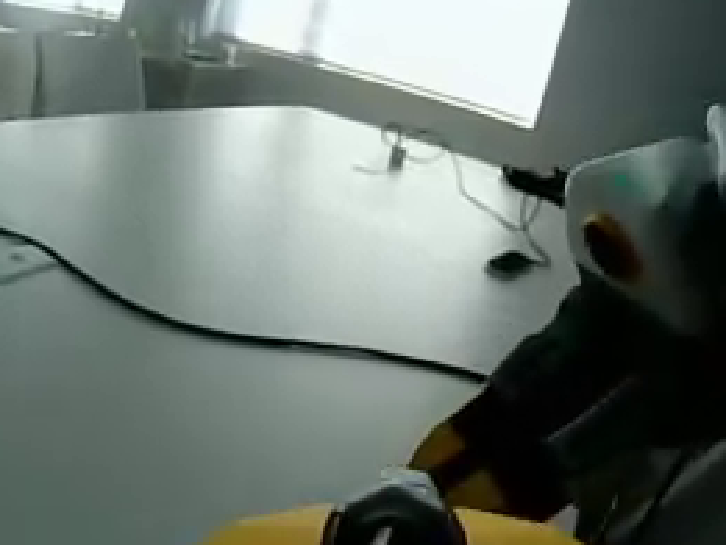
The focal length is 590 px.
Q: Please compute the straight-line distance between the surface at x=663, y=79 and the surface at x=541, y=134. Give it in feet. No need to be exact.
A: Best guess: 2 feet.
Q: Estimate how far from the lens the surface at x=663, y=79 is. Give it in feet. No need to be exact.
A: 7 feet or so.
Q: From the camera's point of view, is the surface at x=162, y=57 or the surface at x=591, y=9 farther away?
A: It's the surface at x=162, y=57.
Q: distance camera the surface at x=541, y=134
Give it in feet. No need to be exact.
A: Its depth is about 8 feet.
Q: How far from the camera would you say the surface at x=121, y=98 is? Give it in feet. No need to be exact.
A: Its depth is about 6 feet.
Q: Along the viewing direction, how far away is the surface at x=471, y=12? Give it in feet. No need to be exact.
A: Estimated at 8 feet.
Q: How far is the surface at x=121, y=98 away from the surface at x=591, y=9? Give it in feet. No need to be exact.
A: My estimate is 6 feet.
